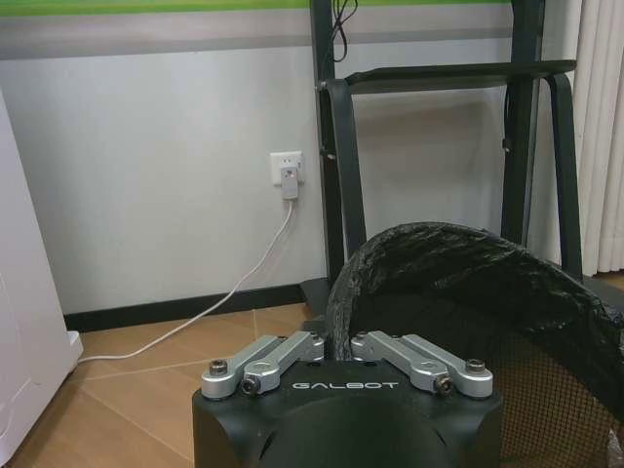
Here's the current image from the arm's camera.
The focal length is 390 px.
Input: I want to know how far the point at 433,115 is from the camera.
[A] 105 centimetres
[B] 195 centimetres
[C] 56 centimetres
Output: A
Input: Tell me how far into the scene the wall socket at 285,161 sits, measured from the camera.
[A] 47 centimetres
[B] 100 centimetres
Output: B
Input: Distance, the wall socket at 285,161 to the point at 245,208?
[A] 8 centimetres
[B] 16 centimetres
Output: B
